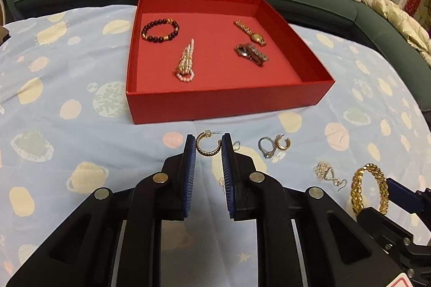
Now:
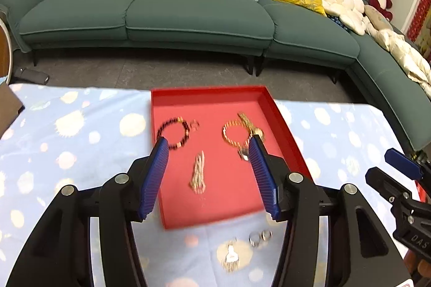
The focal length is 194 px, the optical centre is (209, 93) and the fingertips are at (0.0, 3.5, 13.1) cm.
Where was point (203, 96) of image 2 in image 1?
[196, 2]
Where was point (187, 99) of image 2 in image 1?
[178, 4]
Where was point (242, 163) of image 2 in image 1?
[240, 59]
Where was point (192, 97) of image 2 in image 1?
[183, 2]
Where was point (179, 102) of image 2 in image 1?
[170, 9]
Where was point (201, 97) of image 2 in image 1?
[193, 3]
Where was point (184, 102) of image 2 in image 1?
[175, 9]
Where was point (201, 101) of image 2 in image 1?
[194, 7]
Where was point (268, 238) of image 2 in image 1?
[285, 147]
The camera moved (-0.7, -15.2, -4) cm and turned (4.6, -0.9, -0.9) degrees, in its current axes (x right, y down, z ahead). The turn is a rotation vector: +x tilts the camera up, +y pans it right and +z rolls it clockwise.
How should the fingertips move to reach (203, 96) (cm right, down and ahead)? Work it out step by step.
Match in image 1: (196, 2)
Lens distortion: too large to triangulate
Estimated depth ~ 38.7 cm
Right of the camera = (x - centre x) * depth / focal length = (203 - 209) * 38.7 / 194 = -1.2 cm
Down from the camera = (y - centre y) * depth / focal length = (96 - 93) * 38.7 / 194 = 0.6 cm
Offset = (right, down, depth) - fingertips = (-1.2, 0.6, 38.7) - (0.0, 3.5, 13.1) = (-1.2, -2.9, 25.6) cm
Between the fingers? no
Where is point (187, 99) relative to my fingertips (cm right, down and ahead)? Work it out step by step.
Match in image 1: (178, 4)
Lens distortion: too large to triangulate
Estimated depth ~ 38.3 cm
Right of the camera ~ -4.5 cm
Down from the camera ~ 1.2 cm
Offset = (right, down, depth) - fingertips = (-4.5, 1.2, 38.3) - (0.0, 3.5, 13.1) = (-4.5, -2.3, 25.2) cm
Between the fingers? no
